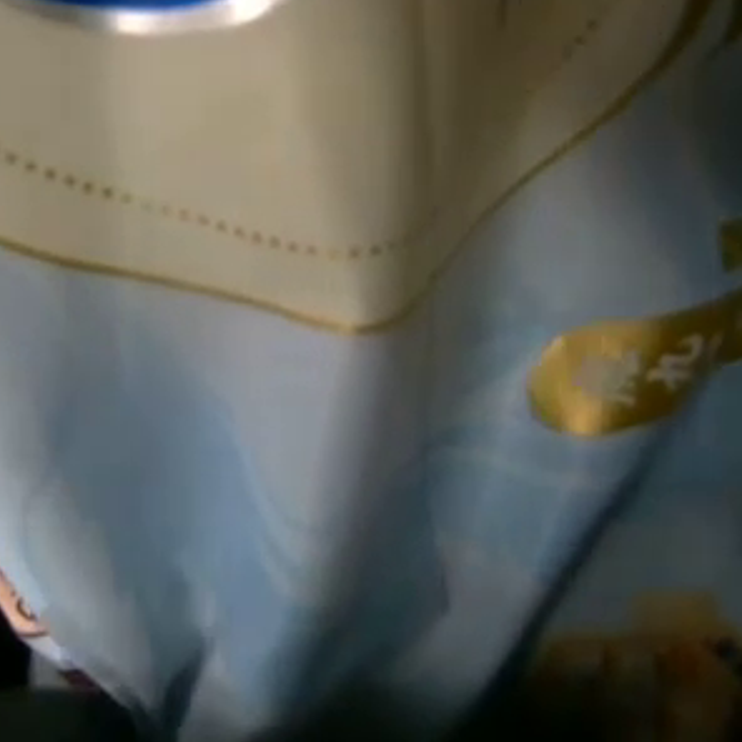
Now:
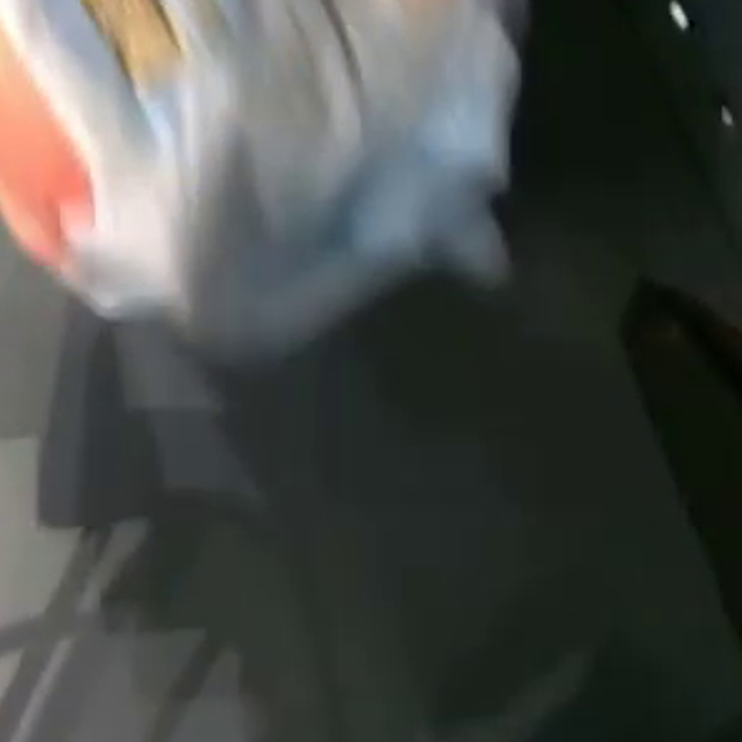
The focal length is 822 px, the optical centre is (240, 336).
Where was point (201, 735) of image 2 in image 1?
out of view
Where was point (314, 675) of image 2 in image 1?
out of view
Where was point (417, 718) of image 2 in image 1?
out of view
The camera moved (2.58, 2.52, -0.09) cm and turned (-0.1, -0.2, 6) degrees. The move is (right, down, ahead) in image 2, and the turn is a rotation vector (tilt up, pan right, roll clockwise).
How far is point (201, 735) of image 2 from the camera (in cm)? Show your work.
In image 1: out of view, so can't triangulate
Depth by eye ≈ 19.7 cm
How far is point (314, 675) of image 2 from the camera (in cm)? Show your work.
In image 1: out of view, so can't triangulate
Depth by eye ≈ 20.5 cm
